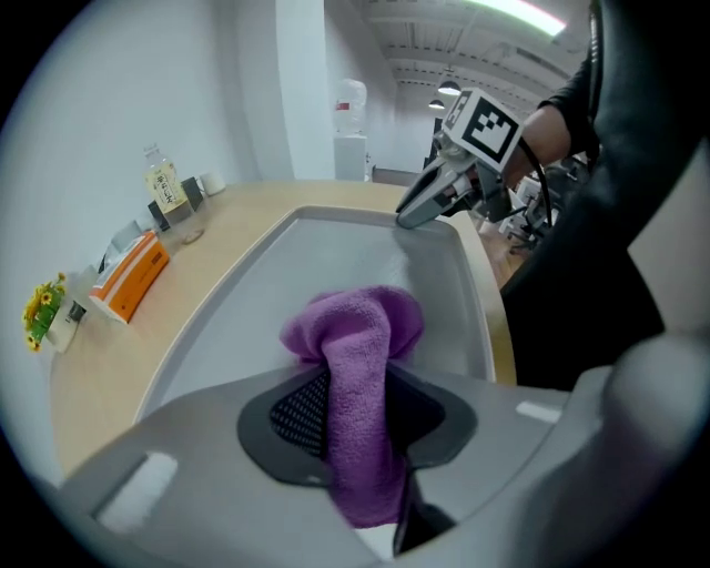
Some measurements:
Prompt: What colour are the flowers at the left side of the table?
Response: The flowers are yellow.

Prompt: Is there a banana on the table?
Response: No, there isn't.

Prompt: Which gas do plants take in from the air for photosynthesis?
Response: Plants take in carbon dioxide for photosynthesis.

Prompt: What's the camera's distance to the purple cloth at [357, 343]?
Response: 9.4 cm.

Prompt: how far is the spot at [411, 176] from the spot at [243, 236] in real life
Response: 415.0 cm.

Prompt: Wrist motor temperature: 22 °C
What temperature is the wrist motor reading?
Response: The wrist motor is reading 22 °C.

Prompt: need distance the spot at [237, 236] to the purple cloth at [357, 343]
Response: 30.5 cm.

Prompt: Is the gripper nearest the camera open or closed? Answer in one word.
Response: Closed

